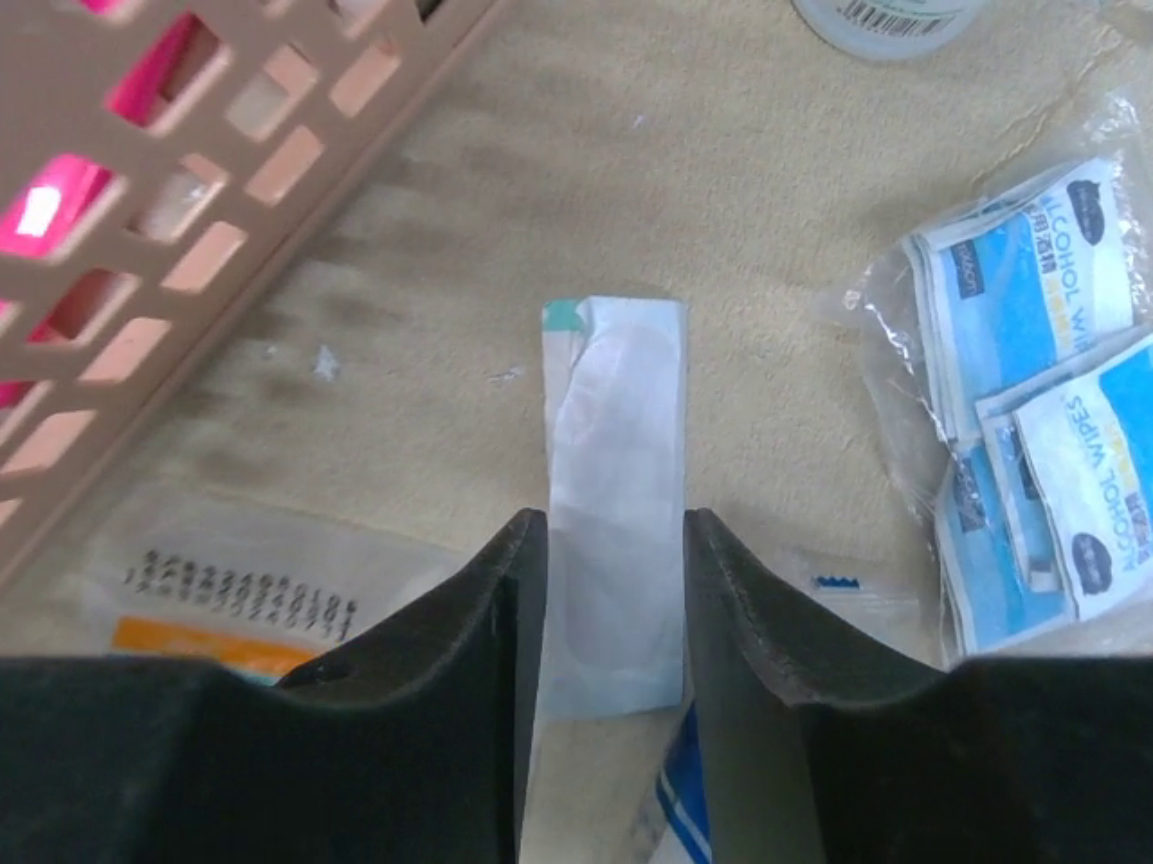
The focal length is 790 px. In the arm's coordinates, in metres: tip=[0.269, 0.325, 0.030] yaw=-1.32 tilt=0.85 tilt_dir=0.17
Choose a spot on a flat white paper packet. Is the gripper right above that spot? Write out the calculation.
Flat white paper packet: at (617, 450)
Spot straight below the gripper: (610, 515)
Offset right in the picture ≈ 0.001 m
Offset up in the picture ≈ 0.013 m
Picture right, in the arm's axes = (cos(yaw), sin(yaw)) = (cos(-1.32), sin(-1.32)) = (0.248, -0.969)
Picture up, in the arm's axes = (-sin(yaw), cos(yaw)) = (0.969, 0.248)
Move = offset right * picture right + offset up * picture up = 0.001 * (0.248, -0.969) + 0.013 * (0.969, 0.248) = (0.013, 0.002) m
New position = tip + move = (0.269, 0.325) + (0.013, 0.002) = (0.282, 0.327) m
Length of the move = sqrt(0.013^2 + 0.002^2) = 0.013 m
Lined up (within 0.02 m)? 0.013 < 0.02, so yes
